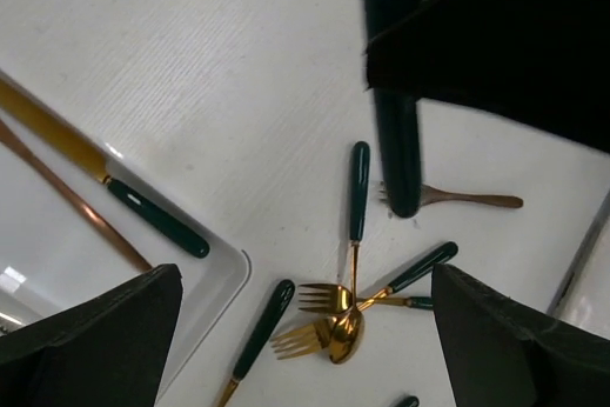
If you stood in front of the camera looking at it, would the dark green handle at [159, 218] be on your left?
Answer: no
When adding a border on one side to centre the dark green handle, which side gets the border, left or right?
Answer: left
